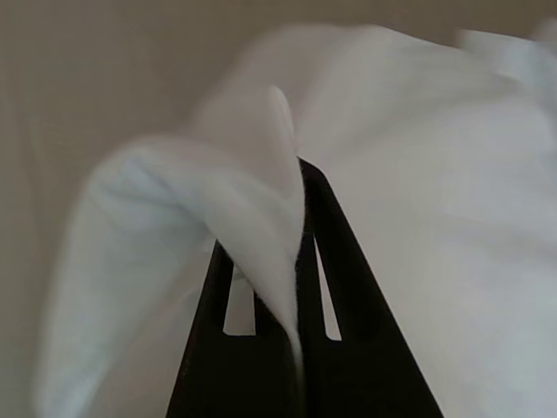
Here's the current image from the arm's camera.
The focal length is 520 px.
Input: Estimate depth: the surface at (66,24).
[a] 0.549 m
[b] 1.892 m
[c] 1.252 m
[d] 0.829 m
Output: d
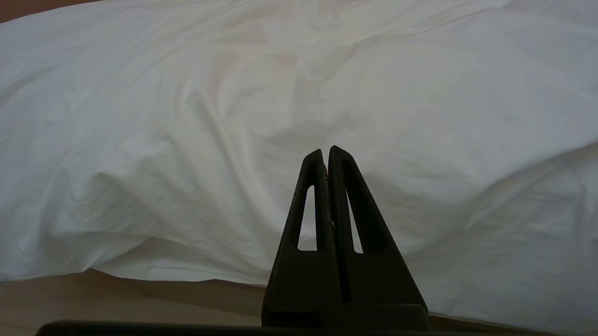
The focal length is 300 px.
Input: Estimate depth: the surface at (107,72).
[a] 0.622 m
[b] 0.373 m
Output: b
